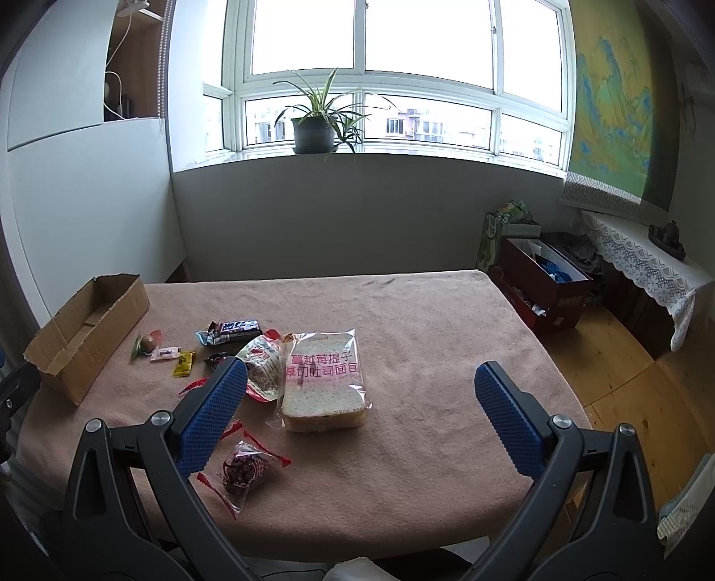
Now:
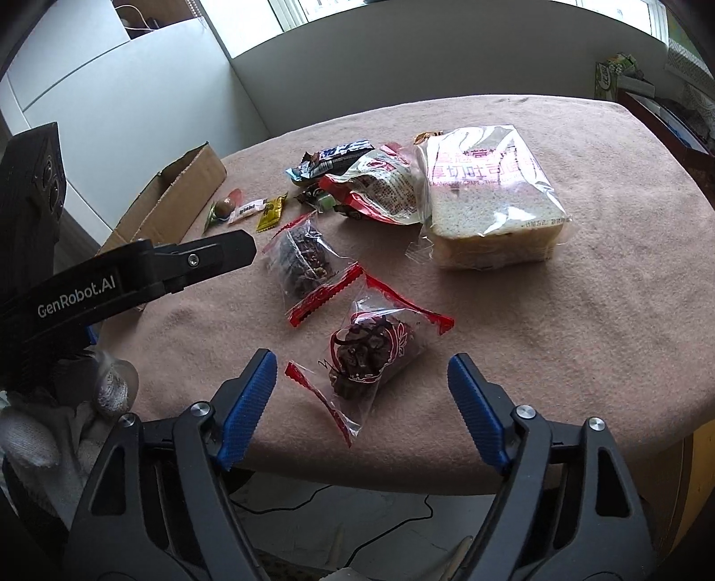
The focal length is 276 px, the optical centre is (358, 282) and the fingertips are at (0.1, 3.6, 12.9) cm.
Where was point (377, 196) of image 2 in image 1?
[254, 378]
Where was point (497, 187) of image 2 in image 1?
[326, 383]
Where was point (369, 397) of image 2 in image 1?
[244, 495]
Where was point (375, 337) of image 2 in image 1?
[246, 465]
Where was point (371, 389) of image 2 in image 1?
[244, 491]
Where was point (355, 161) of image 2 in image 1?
[245, 343]
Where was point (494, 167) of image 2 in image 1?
[328, 369]
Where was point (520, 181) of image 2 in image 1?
[342, 381]
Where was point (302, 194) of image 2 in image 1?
[207, 359]
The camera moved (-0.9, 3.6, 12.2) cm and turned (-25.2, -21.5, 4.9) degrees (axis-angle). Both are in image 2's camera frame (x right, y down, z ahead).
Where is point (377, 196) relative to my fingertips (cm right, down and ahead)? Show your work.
Same point in image 1: (254, 378)
Lens distortion: too large to triangulate
Depth by eye ≈ 18.2 cm
Right of the camera ≈ 1.3 cm
Down from the camera ≈ -5.9 cm
From the fingertips = (right, down, depth) - fingertips = (1.3, -5.9, 18.2) - (0.1, 3.6, 12.9) = (1.2, -9.5, 5.3) cm
Would the fingertips close on that exact spot? no
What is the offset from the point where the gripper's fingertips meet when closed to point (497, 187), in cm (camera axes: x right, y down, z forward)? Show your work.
Same point in image 1: (326, 383)
Lens distortion: too large to triangulate
Depth by eye ≈ 13.9 cm
Right of the camera ≈ 8.0 cm
Down from the camera ≈ -5.6 cm
From the fingertips = (right, down, depth) - fingertips = (8.0, -5.6, 13.9) - (0.1, 3.6, 12.9) = (7.9, -9.2, 1.0) cm
Would the fingertips close on that exact spot? no
